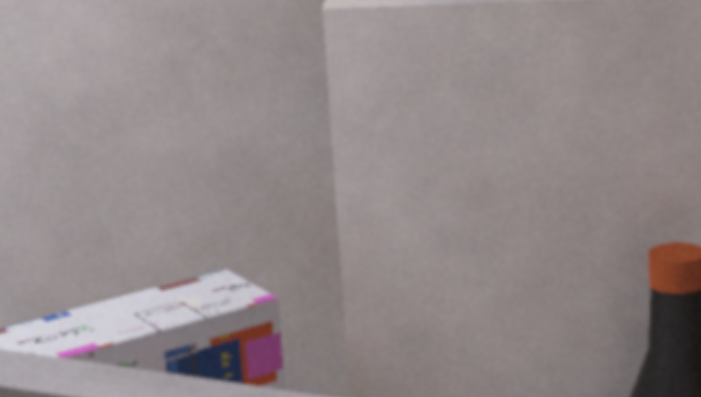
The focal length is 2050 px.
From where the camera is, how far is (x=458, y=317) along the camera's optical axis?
43.72 inches

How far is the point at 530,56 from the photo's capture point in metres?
1.062

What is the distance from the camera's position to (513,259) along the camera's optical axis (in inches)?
43.25

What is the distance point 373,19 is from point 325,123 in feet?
1.042

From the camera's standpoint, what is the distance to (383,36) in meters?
1.063

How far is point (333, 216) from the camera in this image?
139.5 cm

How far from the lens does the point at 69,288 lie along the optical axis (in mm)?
1339

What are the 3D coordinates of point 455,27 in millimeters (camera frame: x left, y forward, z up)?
(-54, 1059, 88)

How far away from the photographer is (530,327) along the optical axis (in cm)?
111.1

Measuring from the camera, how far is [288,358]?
1.412 m

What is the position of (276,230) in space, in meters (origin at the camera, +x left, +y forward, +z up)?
(0.049, 1.382, -0.021)

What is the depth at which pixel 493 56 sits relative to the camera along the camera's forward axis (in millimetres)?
1063

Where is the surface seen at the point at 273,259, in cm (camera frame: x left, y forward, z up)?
(5.1, 138.7, -4.1)
